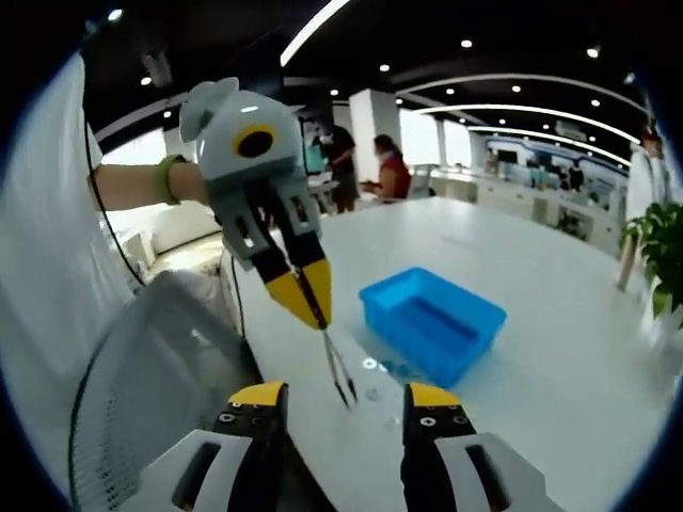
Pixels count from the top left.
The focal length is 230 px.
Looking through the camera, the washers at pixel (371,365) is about 26 cm away.
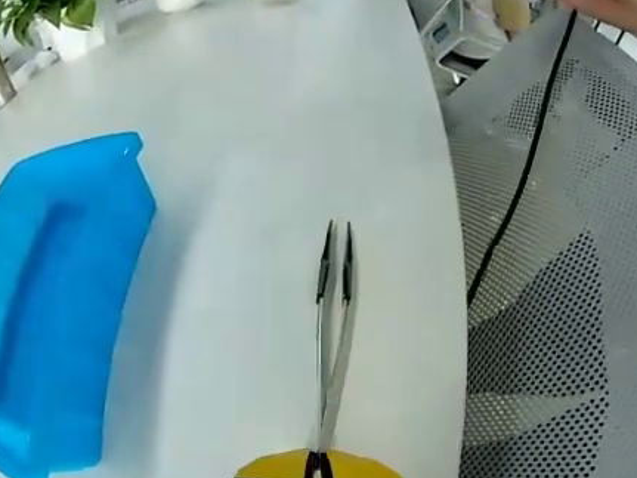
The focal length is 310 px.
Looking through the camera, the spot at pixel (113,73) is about 31 cm away.
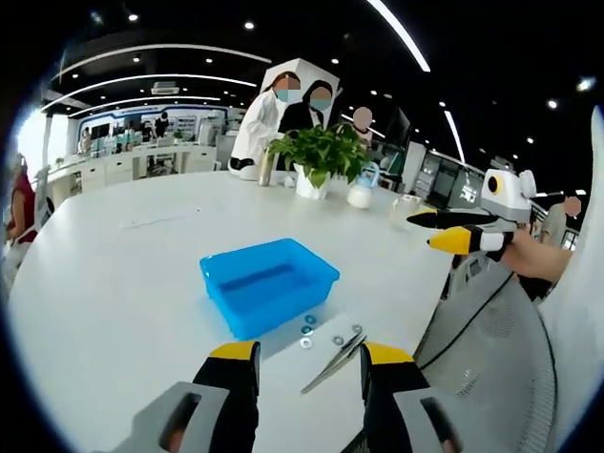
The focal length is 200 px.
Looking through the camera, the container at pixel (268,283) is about 31 cm away.
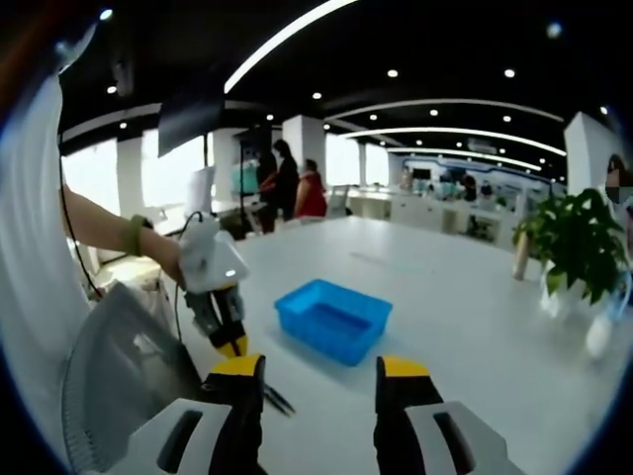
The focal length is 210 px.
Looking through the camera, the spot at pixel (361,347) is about 27 cm away.
